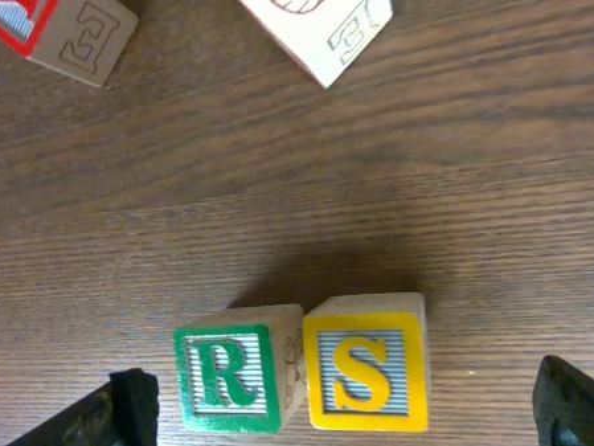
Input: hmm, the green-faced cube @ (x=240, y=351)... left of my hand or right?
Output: My answer: left.
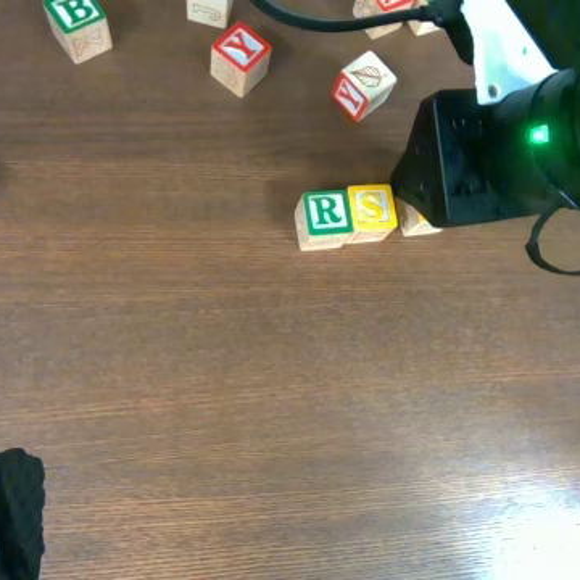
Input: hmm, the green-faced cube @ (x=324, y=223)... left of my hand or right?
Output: My answer: right.
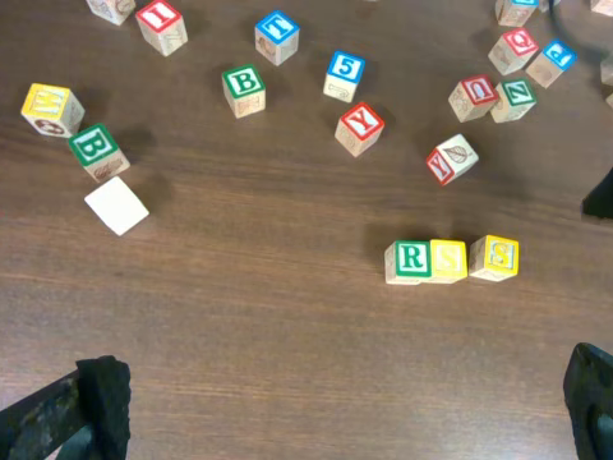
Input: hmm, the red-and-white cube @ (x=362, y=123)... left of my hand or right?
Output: My answer: right.
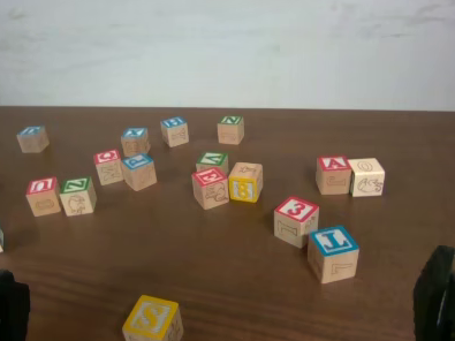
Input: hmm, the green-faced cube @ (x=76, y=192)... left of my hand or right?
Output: My answer: left.
